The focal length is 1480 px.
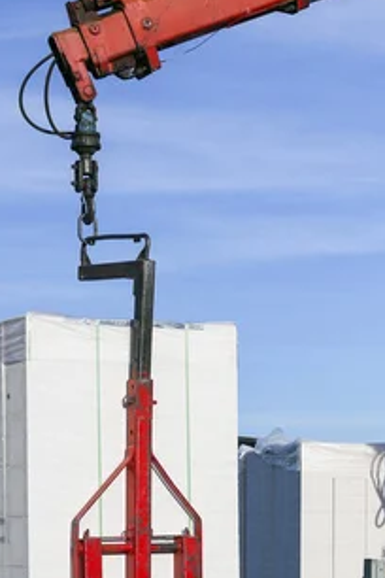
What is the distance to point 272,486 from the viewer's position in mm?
10772

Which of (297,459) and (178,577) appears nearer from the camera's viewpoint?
(178,577)

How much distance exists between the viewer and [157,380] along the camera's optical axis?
892 centimetres

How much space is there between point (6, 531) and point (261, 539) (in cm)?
265

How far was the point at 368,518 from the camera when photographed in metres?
10.5

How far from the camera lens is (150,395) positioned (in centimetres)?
848

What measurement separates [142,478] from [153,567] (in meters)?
0.81

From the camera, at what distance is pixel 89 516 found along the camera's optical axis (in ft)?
28.3

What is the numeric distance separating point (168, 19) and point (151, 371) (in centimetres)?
204

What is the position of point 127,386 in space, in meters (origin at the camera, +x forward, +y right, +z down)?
(8.54, -0.38, 0.56)

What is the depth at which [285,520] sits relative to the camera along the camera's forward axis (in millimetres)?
10550

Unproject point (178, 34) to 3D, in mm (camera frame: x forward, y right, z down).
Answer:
(8502, -77, -1432)

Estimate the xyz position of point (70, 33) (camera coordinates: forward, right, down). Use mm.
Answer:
(8238, -661, -1392)

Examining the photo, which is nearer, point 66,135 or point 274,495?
point 66,135

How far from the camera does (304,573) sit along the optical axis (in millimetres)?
10209

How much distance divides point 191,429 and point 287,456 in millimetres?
1796

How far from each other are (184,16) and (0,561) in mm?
3365

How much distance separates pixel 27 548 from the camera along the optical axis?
8523mm

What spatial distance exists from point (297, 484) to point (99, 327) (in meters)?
2.38

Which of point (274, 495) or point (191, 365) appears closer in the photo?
point (191, 365)

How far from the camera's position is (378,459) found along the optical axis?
10.6 metres
